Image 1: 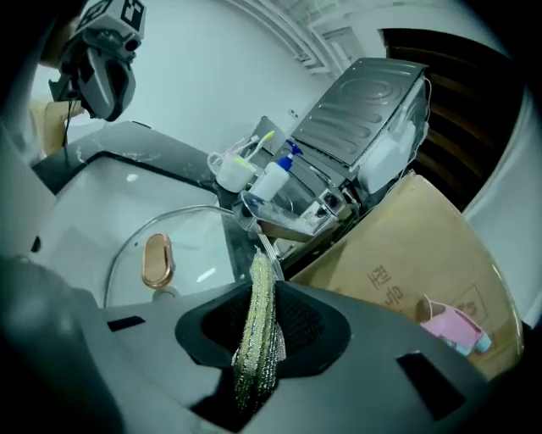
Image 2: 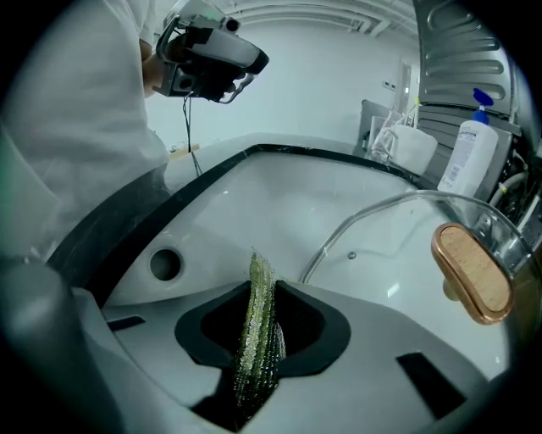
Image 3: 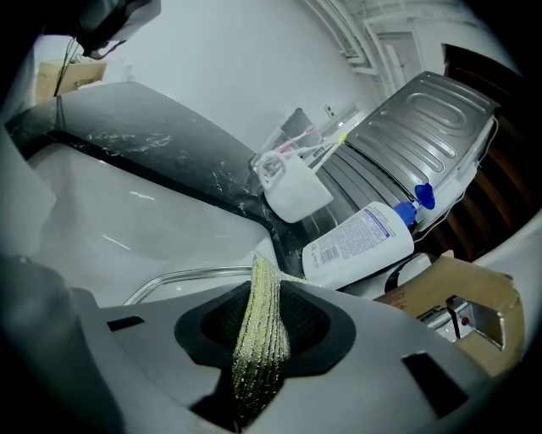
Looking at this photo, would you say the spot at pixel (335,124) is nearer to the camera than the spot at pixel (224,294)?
No.
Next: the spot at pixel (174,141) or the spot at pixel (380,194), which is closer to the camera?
The spot at pixel (174,141).
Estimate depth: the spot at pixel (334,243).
About 6.3 inches.
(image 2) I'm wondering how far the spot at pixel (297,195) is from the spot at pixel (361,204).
About 4.6 inches.
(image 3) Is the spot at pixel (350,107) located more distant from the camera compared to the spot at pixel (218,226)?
Yes.
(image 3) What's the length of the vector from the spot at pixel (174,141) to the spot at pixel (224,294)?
About 7.6 inches.
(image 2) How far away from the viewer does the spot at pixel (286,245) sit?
About 7.3 inches.
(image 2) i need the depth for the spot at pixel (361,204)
About 7.7 inches.
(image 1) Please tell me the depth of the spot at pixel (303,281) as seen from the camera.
About 9.1 inches.
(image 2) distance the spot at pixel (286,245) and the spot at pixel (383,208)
About 6.5 inches.
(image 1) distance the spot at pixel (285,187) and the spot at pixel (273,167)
About 17.2 inches.
